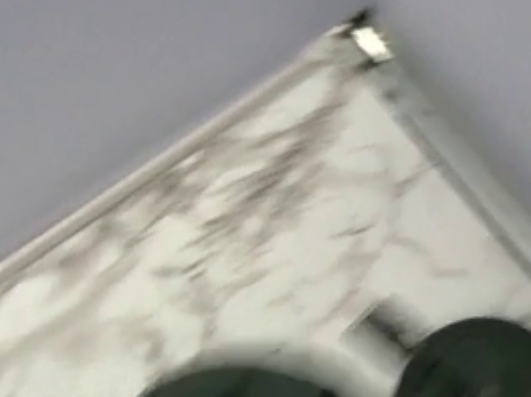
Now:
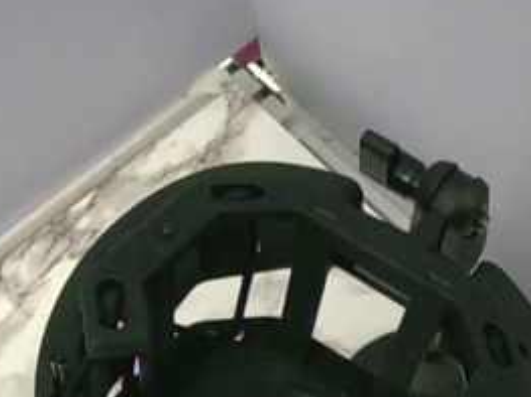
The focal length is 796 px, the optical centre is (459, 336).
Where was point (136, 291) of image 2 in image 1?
moved
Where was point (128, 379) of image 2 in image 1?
moved
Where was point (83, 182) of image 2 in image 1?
[192, 140]
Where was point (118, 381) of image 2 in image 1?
moved
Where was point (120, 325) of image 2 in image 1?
moved
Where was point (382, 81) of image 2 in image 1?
[484, 73]
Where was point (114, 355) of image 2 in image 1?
moved
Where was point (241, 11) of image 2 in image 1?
out of view
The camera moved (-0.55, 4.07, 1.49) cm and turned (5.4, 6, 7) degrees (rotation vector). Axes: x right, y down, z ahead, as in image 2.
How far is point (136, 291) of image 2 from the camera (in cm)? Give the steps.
Match in image 1: it moved, so can't triangulate
Depth by eye ≈ 15.9 cm
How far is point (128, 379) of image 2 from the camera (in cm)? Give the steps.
Match in image 1: it moved, so can't triangulate
Depth by eye ≈ 16.6 cm
